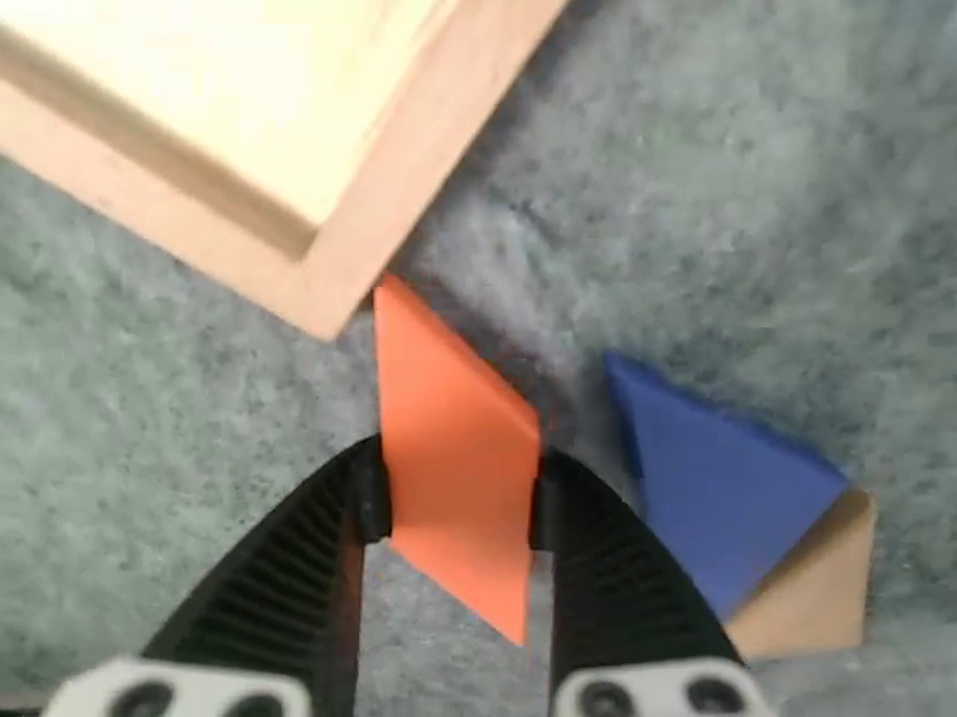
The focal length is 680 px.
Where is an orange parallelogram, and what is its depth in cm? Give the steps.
Pixel: (449, 418)
Edge pixels: (384, 463), (539, 455)
Size in pixels = √((539 − 384)² + (463 − 455)²) = 155 px
Actual size ≈ 2.6 cm
Distance = focal length × actual size ÷ size in pixels = 680 × 2.6 ÷ 155 = 11.4 cm
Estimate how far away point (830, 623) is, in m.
0.125
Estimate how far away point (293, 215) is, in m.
0.096
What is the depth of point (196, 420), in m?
0.122
